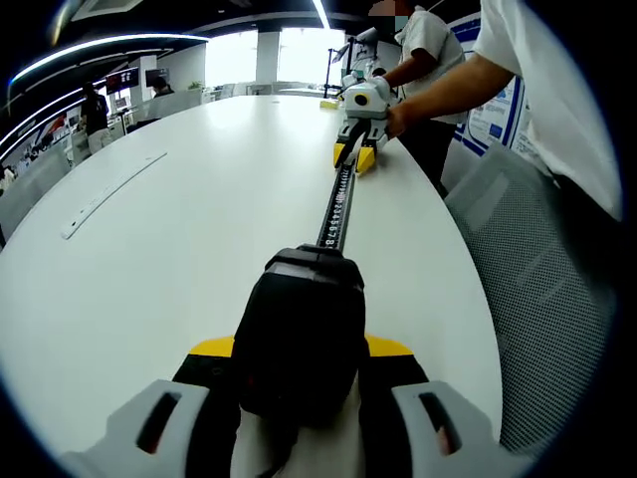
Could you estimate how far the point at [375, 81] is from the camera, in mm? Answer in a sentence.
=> Seen from the camera, the point at [375, 81] lies at a depth of 282 mm.
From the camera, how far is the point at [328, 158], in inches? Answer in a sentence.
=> The distance from the camera to the point at [328, 158] is 14.4 in.
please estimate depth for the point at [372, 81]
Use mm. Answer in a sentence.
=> The point at [372, 81] sits 287 mm from the camera.
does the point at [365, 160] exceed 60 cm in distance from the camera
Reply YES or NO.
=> NO
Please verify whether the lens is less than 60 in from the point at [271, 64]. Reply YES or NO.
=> NO
